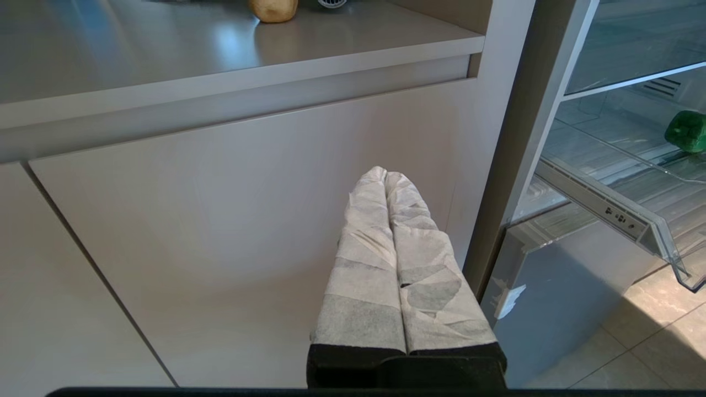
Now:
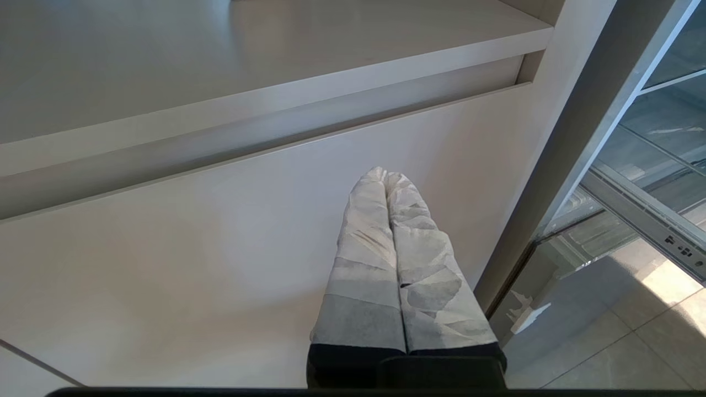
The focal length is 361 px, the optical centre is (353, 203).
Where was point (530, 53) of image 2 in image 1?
[471, 54]
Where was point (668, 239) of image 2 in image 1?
[607, 210]
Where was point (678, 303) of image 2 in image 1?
[671, 323]
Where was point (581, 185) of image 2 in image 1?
[538, 175]
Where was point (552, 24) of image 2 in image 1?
[484, 34]
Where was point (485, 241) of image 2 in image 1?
[460, 219]
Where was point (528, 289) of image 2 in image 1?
[503, 272]
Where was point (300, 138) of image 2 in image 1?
[312, 106]
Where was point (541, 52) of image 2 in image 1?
[479, 54]
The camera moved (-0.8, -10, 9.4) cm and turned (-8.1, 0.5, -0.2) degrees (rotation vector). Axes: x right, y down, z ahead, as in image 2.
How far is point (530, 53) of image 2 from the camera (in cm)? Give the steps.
Match in image 1: (471, 54)
Lens distortion: small
Without the rotation = (471, 54) rotated by (8.1, -0.5, 0.2) degrees = (477, -9)
Parallax in y = -9 - 53 = -62 px
Pixels from centre = -9 - 203 = -212 px
Depth = (focal length × move down - pixels from centre × move ahead) / parallax = (361 × (-10) - (-212) × 9.4) / (-62) = (-3610 - (-1992.8)) / (-62) = -1617.2 / (-62) = 26.1 cm
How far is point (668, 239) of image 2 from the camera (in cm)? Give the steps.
Match in image 1: (607, 210)
Lens distortion: small
Without the rotation = (607, 210) rotated by (8.1, -0.5, 0.2) degrees = (604, 160)
Parallax in y = 160 - 239 = -79 px
Pixels from centre = 160 - 203 = -43 px
Depth = (focal length × move down - pixels from centre × move ahead) / parallax = (361 × (-10) - (-43) × 9.4) / (-79) = (-3610 - (-404.2)) / (-79) = -3205.8 / (-79) = 40.6 cm
